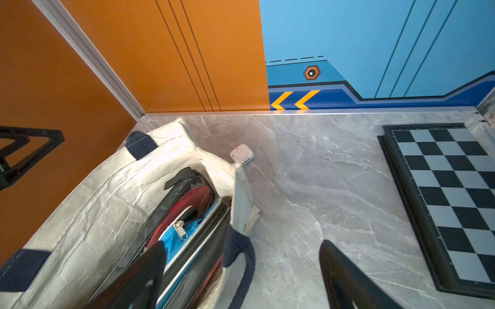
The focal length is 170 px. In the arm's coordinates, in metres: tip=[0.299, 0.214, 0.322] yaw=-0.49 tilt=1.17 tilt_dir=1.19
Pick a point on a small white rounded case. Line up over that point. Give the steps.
Small white rounded case: pixel (241, 155)
Where the gripper would land: (281, 289)
Error right in the image ≈ -0.079 m
Error up in the image ≈ 0.305 m
Image right, in the arm's axes = (cos(yaw), sin(yaw)) = (cos(-0.49), sin(-0.49)) = (0.882, -0.471)
Image up, in the arm's axes = (-sin(yaw), cos(yaw)) = (0.471, 0.882)
Move = error right × image right + error up × image up = -0.079 × (0.882, -0.471) + 0.305 × (0.471, 0.882) = (0.074, 0.306) m
Goal = tip + move = (0.299, 0.214) + (0.074, 0.306) = (0.373, 0.520) m
Length of the move = √(0.074² + 0.306²) = 0.315 m
Lined up to begin with (within 0.02 m)? 0.315 ≥ 0.02, so no
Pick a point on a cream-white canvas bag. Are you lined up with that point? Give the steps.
Cream-white canvas bag: pixel (89, 193)
Where the gripper would land: (281, 289)
Error right in the image ≈ -0.246 m
Error up in the image ≈ 0.092 m
Image right, in the arm's axes = (cos(yaw), sin(yaw)) = (cos(-0.49), sin(-0.49)) = (0.882, -0.471)
Image up, in the arm's axes = (-sin(yaw), cos(yaw)) = (0.471, 0.882)
Move = error right × image right + error up × image up = -0.246 × (0.882, -0.471) + 0.092 × (0.471, 0.882) = (-0.174, 0.197) m
Goal = tip + move = (0.299, 0.214) + (-0.174, 0.197) = (0.125, 0.411) m
Length of the move = √((-0.174)² + 0.197²) = 0.263 m
Lined up (within 0.02 m)? 0.263 ≥ 0.02, so no
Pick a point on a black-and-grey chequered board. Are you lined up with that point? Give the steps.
Black-and-grey chequered board: pixel (441, 193)
Where the gripper would land: (281, 289)
Error right in the image ≈ 0.321 m
Error up in the image ≈ 0.135 m
Image right, in the arm's axes = (cos(yaw), sin(yaw)) = (cos(-0.49), sin(-0.49)) = (0.882, -0.471)
Image up, in the arm's axes = (-sin(yaw), cos(yaw)) = (0.471, 0.882)
Move = error right × image right + error up × image up = 0.321 × (0.882, -0.471) + 0.135 × (0.471, 0.882) = (0.347, -0.032) m
Goal = tip + move = (0.299, 0.214) + (0.347, -0.032) = (0.646, 0.182) m
Length of the move = √(0.347² + (-0.032)²) = 0.348 m
Lined up (within 0.02 m)? 0.348 ≥ 0.02, so no
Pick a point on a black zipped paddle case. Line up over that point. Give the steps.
Black zipped paddle case: pixel (205, 240)
Where the gripper would land: (281, 289)
Error right in the image ≈ -0.089 m
Error up in the image ≈ 0.044 m
Image right, in the arm's axes = (cos(yaw), sin(yaw)) = (cos(-0.49), sin(-0.49)) = (0.882, -0.471)
Image up, in the arm's axes = (-sin(yaw), cos(yaw)) = (0.471, 0.882)
Move = error right × image right + error up × image up = -0.089 × (0.882, -0.471) + 0.044 × (0.471, 0.882) = (-0.058, 0.081) m
Goal = tip + move = (0.299, 0.214) + (-0.058, 0.081) = (0.241, 0.295) m
Length of the move = √((-0.058)² + 0.081²) = 0.100 m
Lined up to begin with (within 0.02 m)? 0.100 ≥ 0.02, so no
